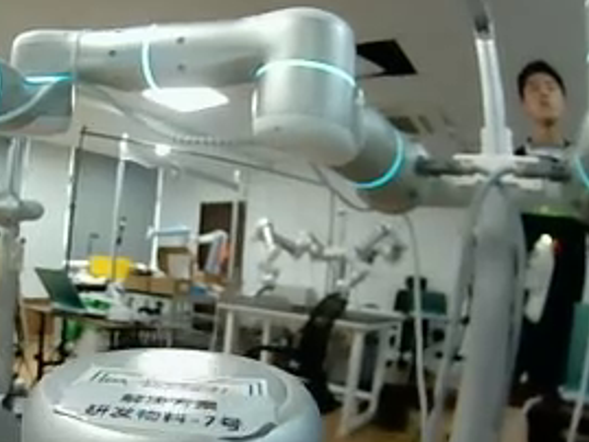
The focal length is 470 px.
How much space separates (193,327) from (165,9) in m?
2.929

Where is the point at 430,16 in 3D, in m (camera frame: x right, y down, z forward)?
(0.904, -1.291, 2.634)

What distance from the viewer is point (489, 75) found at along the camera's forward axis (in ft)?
2.889

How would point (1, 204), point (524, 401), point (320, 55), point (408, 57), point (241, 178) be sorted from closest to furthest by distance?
point (320, 55), point (524, 401), point (1, 204), point (408, 57), point (241, 178)

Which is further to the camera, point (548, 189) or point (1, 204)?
point (1, 204)

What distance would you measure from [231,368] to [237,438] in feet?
0.088

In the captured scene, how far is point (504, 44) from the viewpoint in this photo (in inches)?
107.21

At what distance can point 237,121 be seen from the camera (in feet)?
15.614

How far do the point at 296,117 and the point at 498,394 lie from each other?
65.4 cm

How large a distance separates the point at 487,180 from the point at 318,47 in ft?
1.271

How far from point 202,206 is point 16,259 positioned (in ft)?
11.471

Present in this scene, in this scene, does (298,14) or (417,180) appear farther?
(417,180)

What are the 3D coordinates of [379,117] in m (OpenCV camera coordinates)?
(0.135, -0.161, 0.697)

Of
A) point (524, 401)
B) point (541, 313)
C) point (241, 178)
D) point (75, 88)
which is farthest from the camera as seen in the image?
point (241, 178)

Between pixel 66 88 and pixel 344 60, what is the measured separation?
38.4 cm

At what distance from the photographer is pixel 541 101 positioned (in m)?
1.428

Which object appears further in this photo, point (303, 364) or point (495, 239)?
point (303, 364)

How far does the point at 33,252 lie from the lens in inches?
175.92

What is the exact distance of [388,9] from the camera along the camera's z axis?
2.647m

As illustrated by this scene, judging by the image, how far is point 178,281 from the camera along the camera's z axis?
4.056 metres

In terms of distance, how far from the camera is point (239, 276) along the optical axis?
4.908 meters

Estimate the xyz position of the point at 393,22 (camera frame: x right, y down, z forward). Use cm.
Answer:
(69.2, -128.7, 278.4)

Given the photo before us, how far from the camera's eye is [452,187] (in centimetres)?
82.7
